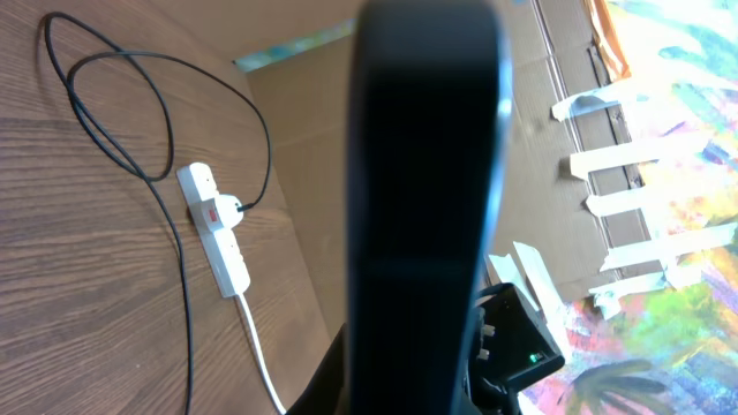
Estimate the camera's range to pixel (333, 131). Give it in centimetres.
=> The depth is 97.0 centimetres.
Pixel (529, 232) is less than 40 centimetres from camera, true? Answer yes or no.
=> No.
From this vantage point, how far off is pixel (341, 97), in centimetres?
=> 96.3 centimetres from the camera.
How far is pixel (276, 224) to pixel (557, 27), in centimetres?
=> Around 81.7 centimetres.
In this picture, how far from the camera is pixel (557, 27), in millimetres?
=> Its depth is about 889 millimetres.
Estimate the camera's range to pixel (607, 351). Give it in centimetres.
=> Roughly 91.8 centimetres.
